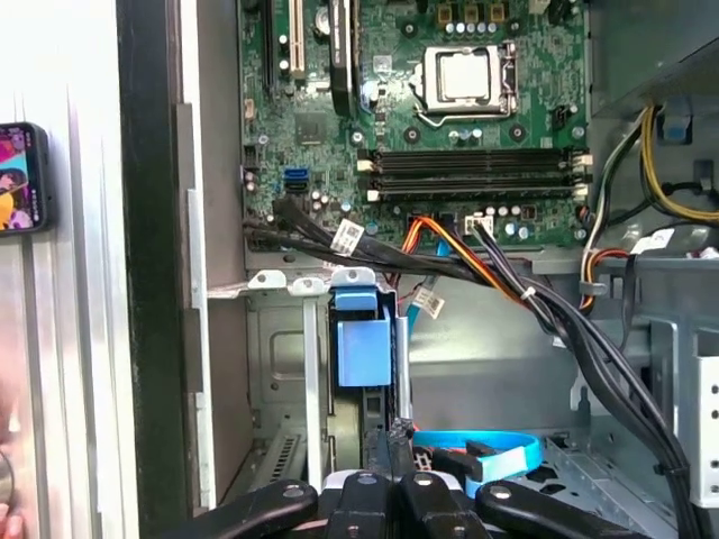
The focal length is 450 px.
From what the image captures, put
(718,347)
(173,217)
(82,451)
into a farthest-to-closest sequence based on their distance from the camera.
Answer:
(82,451) → (718,347) → (173,217)

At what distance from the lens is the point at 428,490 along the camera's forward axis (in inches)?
4.24

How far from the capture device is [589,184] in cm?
32.1

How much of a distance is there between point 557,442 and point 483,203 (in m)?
0.188

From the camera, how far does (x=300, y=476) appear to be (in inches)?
10.13

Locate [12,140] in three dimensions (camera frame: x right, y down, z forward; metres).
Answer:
(-0.251, -0.097, 0.317)

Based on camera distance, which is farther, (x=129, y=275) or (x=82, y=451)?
(x=82, y=451)

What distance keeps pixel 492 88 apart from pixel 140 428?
0.970 feet

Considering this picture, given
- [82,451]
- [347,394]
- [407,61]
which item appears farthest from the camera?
[82,451]

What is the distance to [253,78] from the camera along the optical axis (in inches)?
12.35

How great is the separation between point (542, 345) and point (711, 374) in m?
0.166

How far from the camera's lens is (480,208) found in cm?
31.1

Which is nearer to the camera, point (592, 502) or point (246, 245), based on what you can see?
point (592, 502)

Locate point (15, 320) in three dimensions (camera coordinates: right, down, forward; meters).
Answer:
(-0.262, 0.035, 0.334)

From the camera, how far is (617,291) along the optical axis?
0.912ft

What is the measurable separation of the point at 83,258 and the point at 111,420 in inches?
4.92

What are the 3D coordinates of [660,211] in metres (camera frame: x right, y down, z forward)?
(0.198, -0.041, 0.290)

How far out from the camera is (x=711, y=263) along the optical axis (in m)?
0.203

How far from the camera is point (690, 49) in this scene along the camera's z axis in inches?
8.96

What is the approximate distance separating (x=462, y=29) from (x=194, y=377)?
28.8 cm

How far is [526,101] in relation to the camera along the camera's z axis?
315 mm

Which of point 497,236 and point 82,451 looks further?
point 82,451

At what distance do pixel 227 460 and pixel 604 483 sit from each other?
233 millimetres
